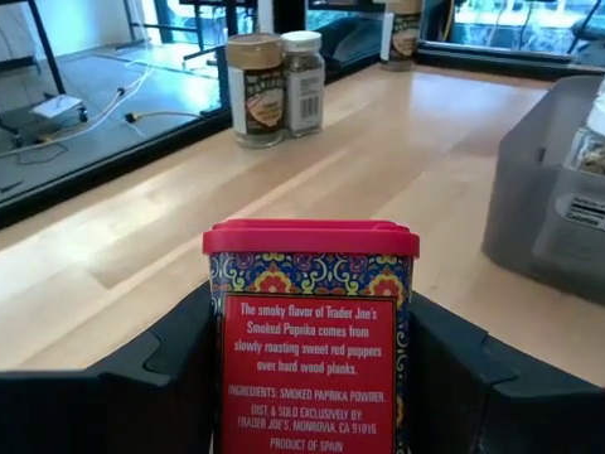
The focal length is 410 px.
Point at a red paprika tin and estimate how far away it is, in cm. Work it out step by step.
Position in the image: (311, 276)
Edge pixels: (218, 336), (406, 336)
Span in the image = 406 - 218 = 188 px
True span ~ 3.6 cm
Depth = focal length * true span / span in the image = 410 * 3.6 / 188 = 7.9 cm
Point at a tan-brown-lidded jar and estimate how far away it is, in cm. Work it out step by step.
Position in the image: (255, 48)
Edge pixels: (230, 91), (283, 88)
Span in the image = sqrt((283 - 230)**2 + (91 - 88)**2) = 53 px
True span ~ 5.6 cm
Depth = focal length * true span / span in the image = 410 * 5.6 / 53 = 43.3 cm
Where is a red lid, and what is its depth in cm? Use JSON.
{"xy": [238, 235], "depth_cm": 8.3}
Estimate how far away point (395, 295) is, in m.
0.079
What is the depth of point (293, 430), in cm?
7.8
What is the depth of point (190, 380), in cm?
6.9
